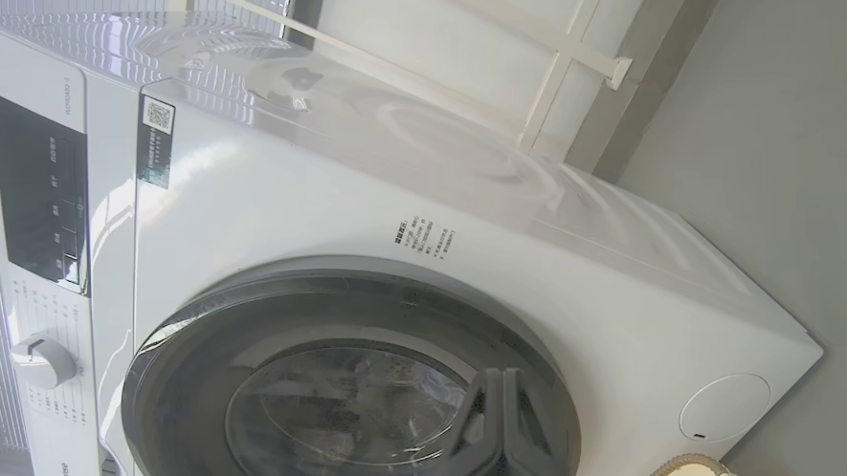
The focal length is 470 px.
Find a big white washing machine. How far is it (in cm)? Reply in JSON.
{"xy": [292, 248], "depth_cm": 38.9}
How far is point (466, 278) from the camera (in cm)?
41.2
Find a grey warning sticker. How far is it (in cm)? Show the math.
Location: (424, 234)
Edge pixels: (399, 224), (450, 248)
Apparent size = √((450 − 399)² + (248 − 224)²) = 56 px
True size ≈ 4.6 cm
Depth = focal length × true size / apparent size = 470 × 4.6 / 56 = 38.6 cm
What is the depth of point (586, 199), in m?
0.59
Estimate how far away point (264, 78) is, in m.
0.45
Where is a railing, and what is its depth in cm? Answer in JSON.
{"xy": [564, 41], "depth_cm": 99.7}
